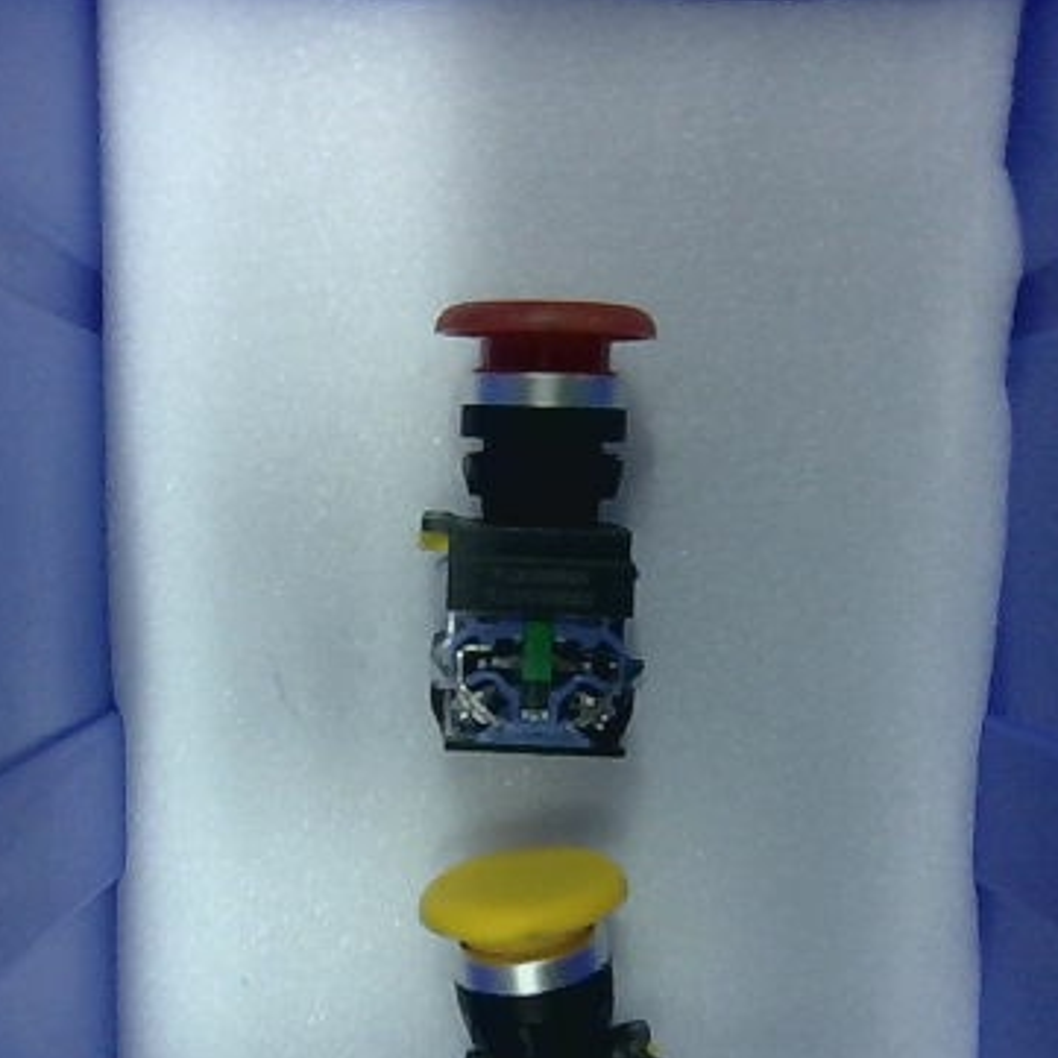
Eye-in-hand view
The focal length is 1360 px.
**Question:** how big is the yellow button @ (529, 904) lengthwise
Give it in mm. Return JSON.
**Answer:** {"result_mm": 37}

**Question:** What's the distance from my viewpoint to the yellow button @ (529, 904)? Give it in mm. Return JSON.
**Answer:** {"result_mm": 243}

